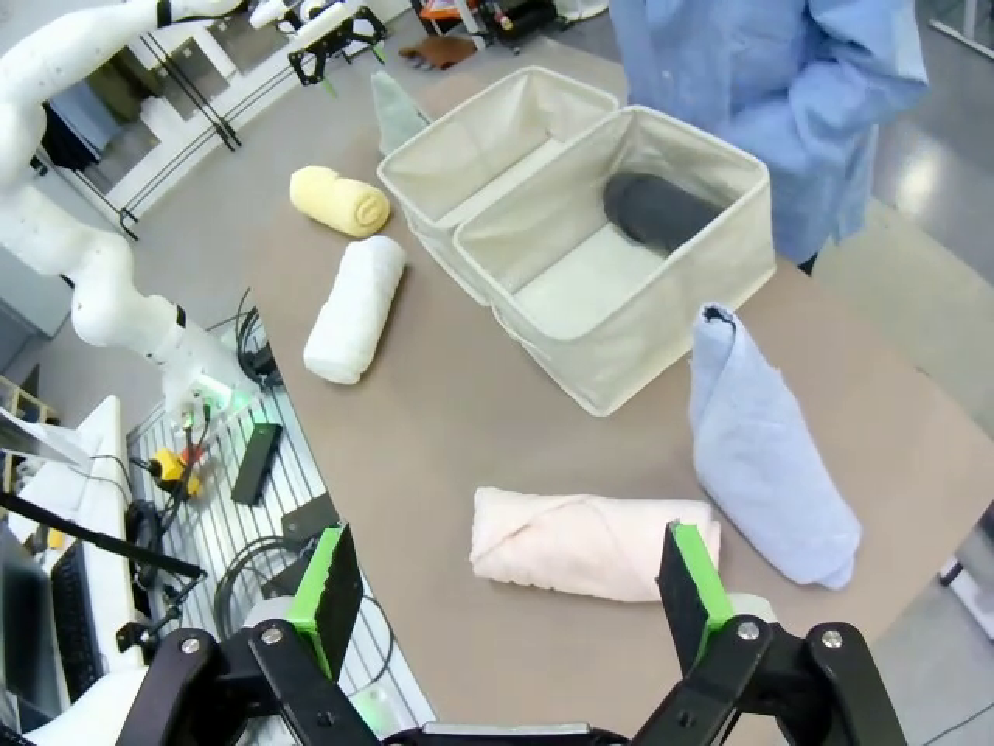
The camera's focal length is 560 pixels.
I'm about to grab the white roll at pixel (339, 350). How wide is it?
81 millimetres

